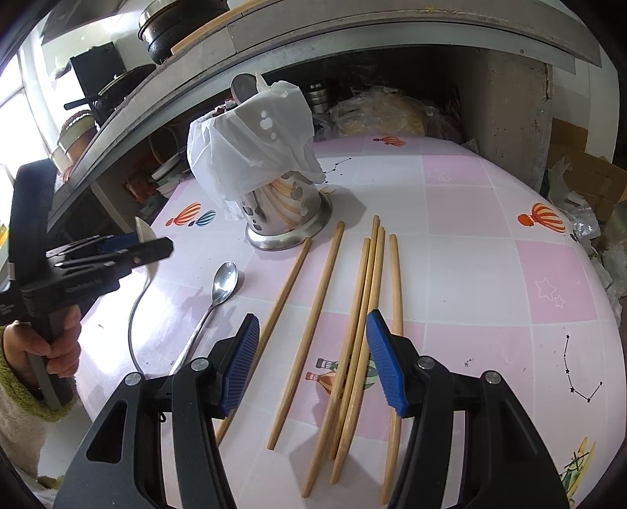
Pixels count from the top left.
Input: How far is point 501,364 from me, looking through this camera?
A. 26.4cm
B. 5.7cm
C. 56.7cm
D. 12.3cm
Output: D
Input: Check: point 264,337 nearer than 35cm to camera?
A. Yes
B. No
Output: A
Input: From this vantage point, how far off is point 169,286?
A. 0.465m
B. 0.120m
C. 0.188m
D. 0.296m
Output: D
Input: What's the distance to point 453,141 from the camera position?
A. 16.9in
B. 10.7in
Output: A
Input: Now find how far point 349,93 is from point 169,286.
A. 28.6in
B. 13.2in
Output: A
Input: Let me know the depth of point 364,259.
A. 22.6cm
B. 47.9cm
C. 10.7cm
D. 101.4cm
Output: A
